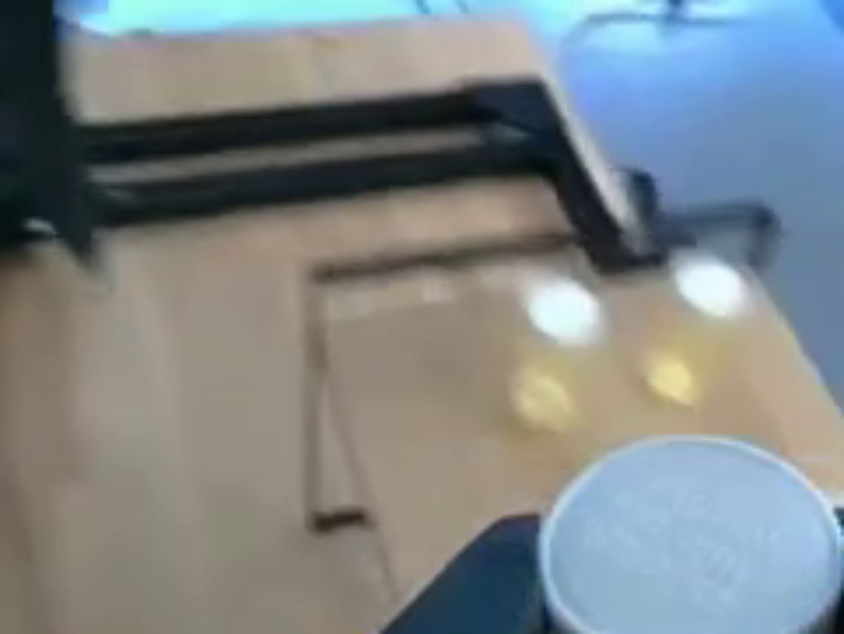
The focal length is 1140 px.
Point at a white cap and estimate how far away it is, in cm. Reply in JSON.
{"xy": [691, 541], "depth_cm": 9.5}
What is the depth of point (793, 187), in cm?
216.6
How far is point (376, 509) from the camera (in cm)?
40.3
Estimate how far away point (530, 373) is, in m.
0.43
